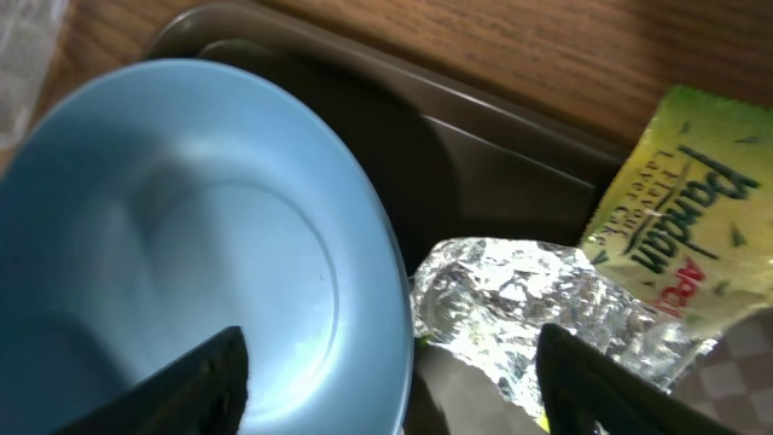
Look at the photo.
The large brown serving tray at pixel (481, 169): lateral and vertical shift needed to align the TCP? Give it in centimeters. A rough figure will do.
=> right: 4 cm, up: 2 cm
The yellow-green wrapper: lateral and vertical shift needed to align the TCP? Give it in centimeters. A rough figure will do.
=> right: 10 cm, up: 1 cm
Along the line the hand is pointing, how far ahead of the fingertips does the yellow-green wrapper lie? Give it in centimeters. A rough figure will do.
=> about 4 cm
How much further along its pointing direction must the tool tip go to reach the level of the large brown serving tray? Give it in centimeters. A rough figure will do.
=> about 9 cm
